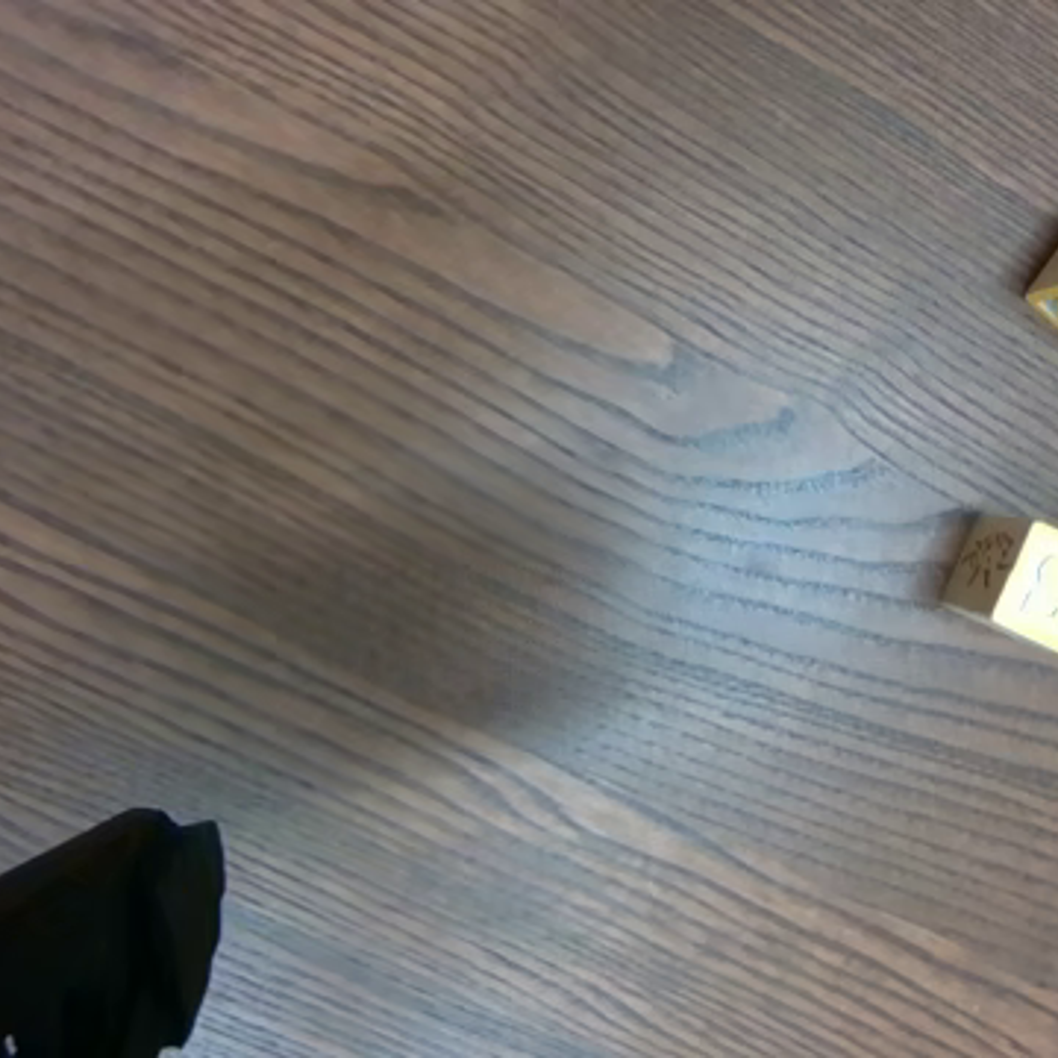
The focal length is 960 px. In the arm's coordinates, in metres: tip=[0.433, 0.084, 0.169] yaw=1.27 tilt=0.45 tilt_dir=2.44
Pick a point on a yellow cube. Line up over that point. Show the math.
Yellow cube: at (1035, 583)
Going straight down, the gripper lands at: (537, 623)
Gap right in the image: about 0.133 m
Gap up in the image: about 0.013 m
Image right, in the arm's axes = (cos(yaw), sin(yaw)) = (cos(1.27), sin(1.27)) = (0.296, 0.955)
Image up, in the arm's axes = (-sin(yaw), cos(yaw)) = (-0.955, 0.296)
Move = gap right * image right + gap up * image up = 0.133 * (0.296, 0.955) + 0.013 * (-0.955, 0.296) = (0.027, 0.131) m
New position = tip + move = (0.433, 0.084) + (0.027, 0.131) = (0.460, 0.215) m
Length of the move = sqrt(0.027^2 + 0.131^2) = 0.134 m
Already lined up (within 0.02 m)? 0.134 >= 0.02, so no
